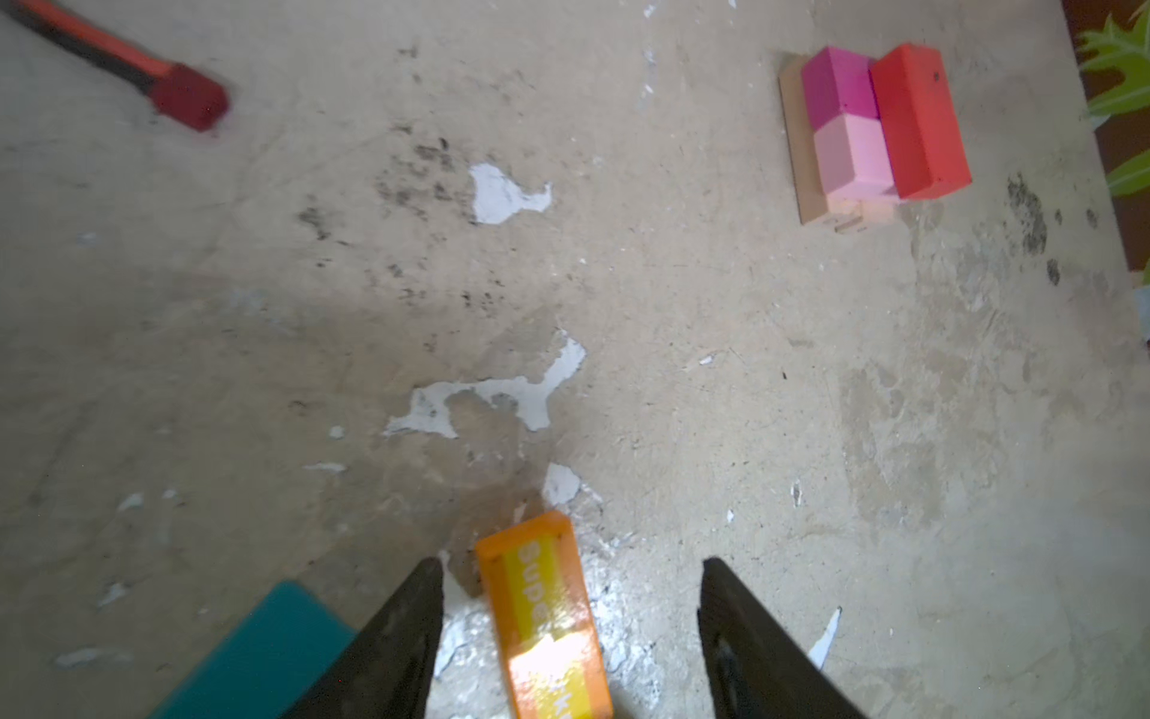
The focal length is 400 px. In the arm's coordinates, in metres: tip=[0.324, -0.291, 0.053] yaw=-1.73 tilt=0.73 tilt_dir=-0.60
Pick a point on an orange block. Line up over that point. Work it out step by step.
Orange block: at (529, 558)
Going straight down, the gripper lands at: (534, 555)
Gap right in the image ≈ -0.001 m
Gap up in the image ≈ -0.001 m
Image right, in the arm's axes = (cos(yaw), sin(yaw)) = (cos(-1.73), sin(-1.73)) = (-0.159, -0.987)
Image up, in the arm's axes = (-sin(yaw), cos(yaw)) = (0.987, -0.159)
Move = gap right × image right + gap up × image up = -0.001 × (-0.159, -0.987) + (-0.001) × (0.987, -0.159) = (-0.001, 0.001) m
Target = tip + move = (0.324, -0.291) + (-0.001, 0.001) = (0.323, -0.290) m
Length of the move = √((-0.001)² + 0.001²) = 0.001 m
Lined up to begin with (within 0.02 m)? 0.001 < 0.02, so yes
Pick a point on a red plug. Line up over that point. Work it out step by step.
Red plug: at (185, 96)
Going straight down, the gripper lands at: (534, 555)
Gap right in the image ≈ -0.097 m
Gap up in the image ≈ 0.115 m
Image right, in the arm's axes = (cos(yaw), sin(yaw)) = (cos(-1.73), sin(-1.73)) = (-0.159, -0.987)
Image up, in the arm's axes = (-sin(yaw), cos(yaw)) = (0.987, -0.159)
Move = gap right × image right + gap up × image up = -0.097 × (-0.159, -0.987) + 0.115 × (0.987, -0.159) = (0.129, 0.077) m
Target = tip + move = (0.324, -0.291) + (0.129, 0.077) = (0.453, -0.214) m
Length of the move = √(0.129² + 0.077²) = 0.150 m
Lined up to begin with (within 0.02 m)? 0.150 ≥ 0.02, so no
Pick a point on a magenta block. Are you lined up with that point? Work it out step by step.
Magenta block: at (836, 73)
Going straight down, the gripper lands at: (534, 555)
Gap right in the image ≈ 0.129 m
Gap up in the image ≈ 0.179 m
Image right, in the arm's axes = (cos(yaw), sin(yaw)) = (cos(-1.73), sin(-1.73)) = (-0.159, -0.987)
Image up, in the arm's axes = (-sin(yaw), cos(yaw)) = (0.987, -0.159)
Move = gap right × image right + gap up × image up = 0.129 × (-0.159, -0.987) + 0.179 × (0.987, -0.159) = (0.156, -0.156) m
Target = tip + move = (0.324, -0.291) + (0.156, -0.156) = (0.480, -0.447) m
Length of the move = √(0.156² + (-0.156)²) = 0.221 m
Lined up (within 0.02 m)? 0.221 ≥ 0.02, so no
